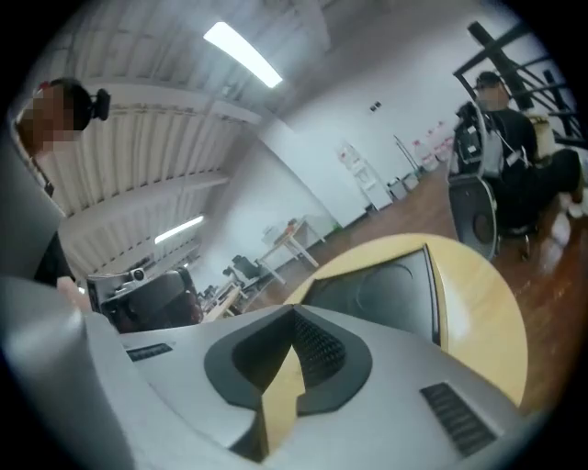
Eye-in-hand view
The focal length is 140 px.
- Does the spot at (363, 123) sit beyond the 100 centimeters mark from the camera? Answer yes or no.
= Yes.
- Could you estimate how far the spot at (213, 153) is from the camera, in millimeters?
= 3001
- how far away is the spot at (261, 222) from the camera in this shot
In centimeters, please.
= 399.6
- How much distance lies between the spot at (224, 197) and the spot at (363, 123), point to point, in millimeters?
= 4196
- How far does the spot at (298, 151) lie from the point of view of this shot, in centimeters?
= 288.3
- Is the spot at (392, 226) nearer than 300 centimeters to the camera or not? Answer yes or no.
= Yes.
